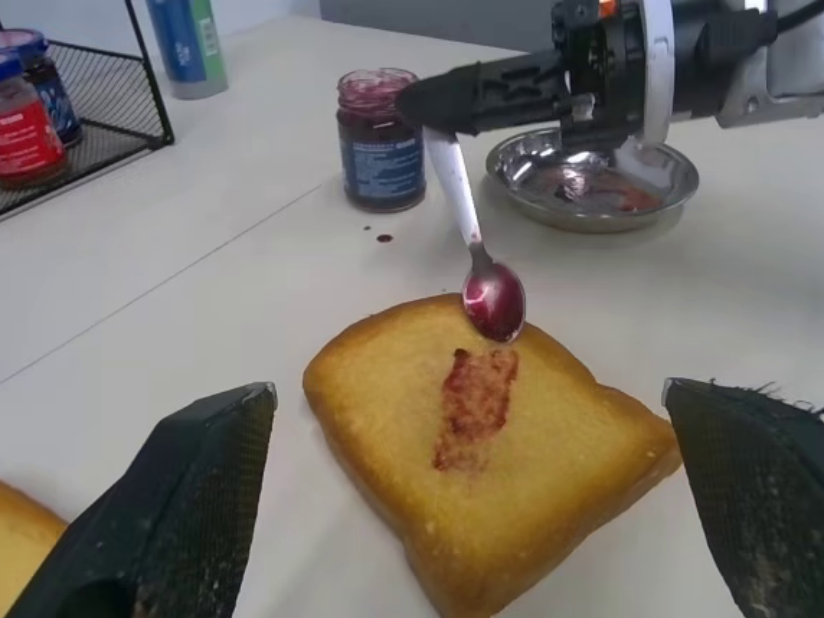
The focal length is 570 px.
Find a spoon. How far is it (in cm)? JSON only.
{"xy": [493, 291], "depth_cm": 24.9}
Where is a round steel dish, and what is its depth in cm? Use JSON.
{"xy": [634, 186], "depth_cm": 40.1}
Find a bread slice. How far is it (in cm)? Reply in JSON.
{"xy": [493, 453], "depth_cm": 21.3}
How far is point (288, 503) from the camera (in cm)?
21.8
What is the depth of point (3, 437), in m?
0.243
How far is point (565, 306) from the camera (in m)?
0.310
